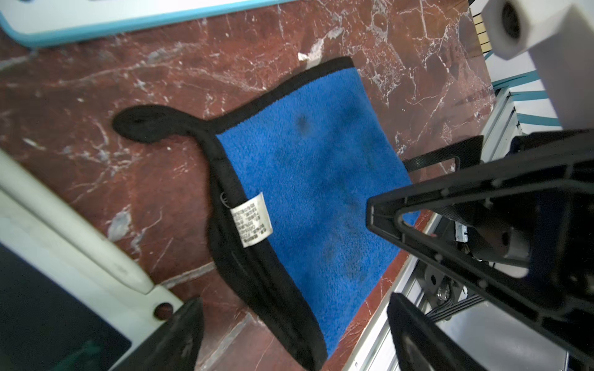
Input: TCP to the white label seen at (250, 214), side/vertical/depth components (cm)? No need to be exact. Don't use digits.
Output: left: two centimetres, up: two centimetres, forward: three centimetres
